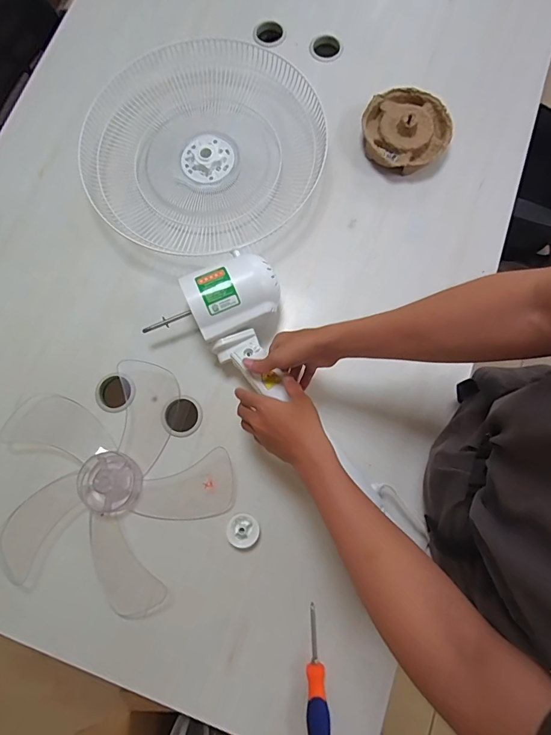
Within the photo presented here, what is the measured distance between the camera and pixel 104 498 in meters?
0.63

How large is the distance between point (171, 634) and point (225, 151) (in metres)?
0.82

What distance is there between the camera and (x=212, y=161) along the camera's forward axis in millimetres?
737

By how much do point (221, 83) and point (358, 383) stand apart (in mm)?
641

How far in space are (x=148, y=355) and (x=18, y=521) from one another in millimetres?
335

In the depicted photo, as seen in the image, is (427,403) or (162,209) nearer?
(427,403)

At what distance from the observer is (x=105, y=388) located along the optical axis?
0.68 meters

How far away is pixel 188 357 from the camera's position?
2.252 ft

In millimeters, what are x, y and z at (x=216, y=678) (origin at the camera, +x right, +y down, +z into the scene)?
(-85, 452, 579)

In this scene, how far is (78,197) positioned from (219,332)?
1.422ft

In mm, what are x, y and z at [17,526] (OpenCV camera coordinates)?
(-414, 255, 639)

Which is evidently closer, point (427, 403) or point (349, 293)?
point (427, 403)

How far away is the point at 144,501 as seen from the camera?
63.6cm

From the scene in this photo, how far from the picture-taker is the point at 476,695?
0.925 ft

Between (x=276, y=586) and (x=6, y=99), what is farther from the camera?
(x=6, y=99)

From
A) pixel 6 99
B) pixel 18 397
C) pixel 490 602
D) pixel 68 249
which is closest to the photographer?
pixel 490 602

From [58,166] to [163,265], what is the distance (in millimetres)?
312

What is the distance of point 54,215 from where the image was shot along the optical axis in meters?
0.77

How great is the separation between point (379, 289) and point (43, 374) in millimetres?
607

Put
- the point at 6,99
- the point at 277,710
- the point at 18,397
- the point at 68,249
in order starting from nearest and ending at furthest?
the point at 277,710
the point at 18,397
the point at 68,249
the point at 6,99

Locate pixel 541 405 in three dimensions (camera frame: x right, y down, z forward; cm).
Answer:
(22.8, 3.2, 34.2)

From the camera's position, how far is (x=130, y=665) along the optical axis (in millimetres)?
577

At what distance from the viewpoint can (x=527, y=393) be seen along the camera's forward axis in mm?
369
